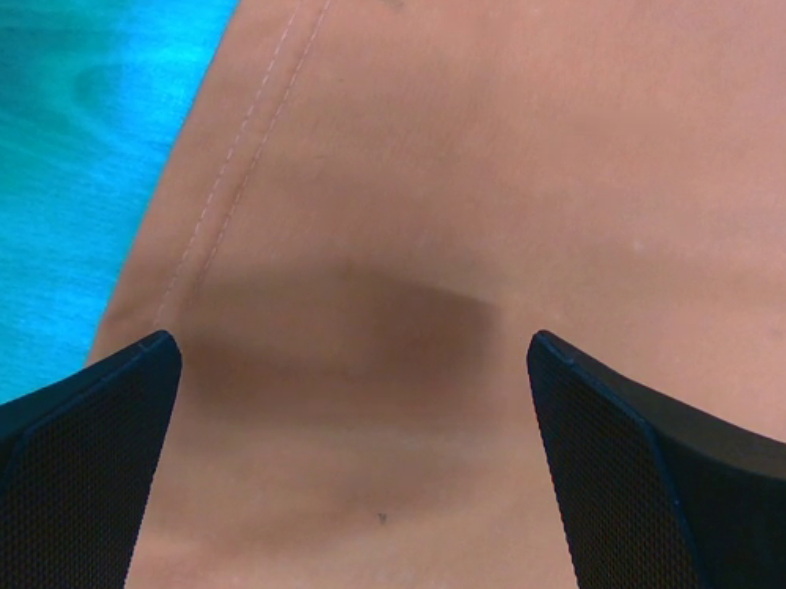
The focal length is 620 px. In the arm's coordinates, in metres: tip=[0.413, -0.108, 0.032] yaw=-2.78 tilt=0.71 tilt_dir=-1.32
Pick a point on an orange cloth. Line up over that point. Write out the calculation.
Orange cloth: pixel (495, 112)
Where the gripper would land: (346, 331)
Error right in the picture ~ 0.037 m
Error up in the picture ~ 0.056 m
Picture right, in the arm's axes = (cos(yaw), sin(yaw)) = (cos(-2.78), sin(-2.78)) = (-0.935, -0.354)
Picture up, in the arm's axes = (-sin(yaw), cos(yaw)) = (0.354, -0.935)
Move = error right * picture right + error up * picture up = 0.037 * (-0.935, -0.354) + 0.056 * (0.354, -0.935) = (-0.015, -0.065) m
Target = tip + move = (0.413, -0.108) + (-0.015, -0.065) = (0.398, -0.173) m
Length of the move = sqrt((-0.015)**2 + (-0.065)**2) = 0.067 m
Already lined up (within 0.02 m)? 0.067 >= 0.02, so no
